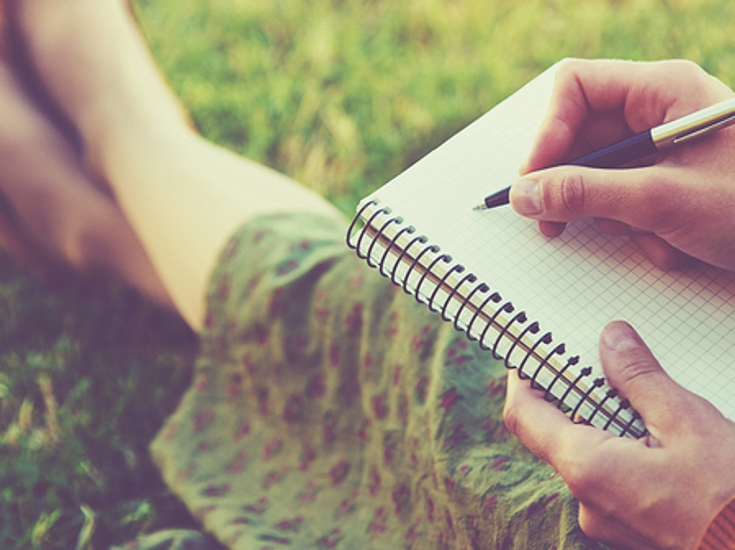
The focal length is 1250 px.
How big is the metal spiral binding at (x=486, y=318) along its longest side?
The estimate for the length of the metal spiral binding at (x=486, y=318) is 5.4 inches.

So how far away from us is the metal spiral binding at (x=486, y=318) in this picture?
In camera coordinates, the metal spiral binding at (x=486, y=318) has a depth of 18.4 inches.

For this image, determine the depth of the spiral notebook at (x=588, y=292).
Along the camera's viewing axis, the spiral notebook at (x=588, y=292) is 18.8 inches out.

